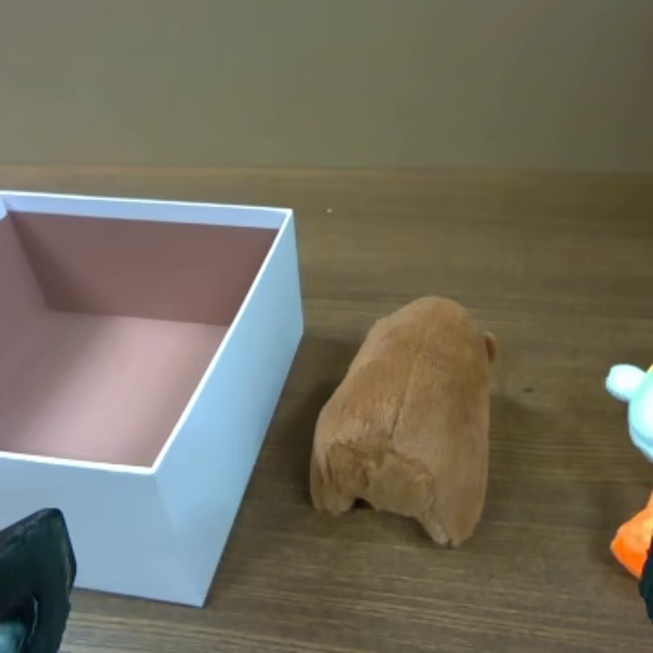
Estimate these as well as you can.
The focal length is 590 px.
Given the gripper's current pointing direction, how far ahead of the fingertips is the brown plush? A rough figure will do.
13 cm ahead.
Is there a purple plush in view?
no
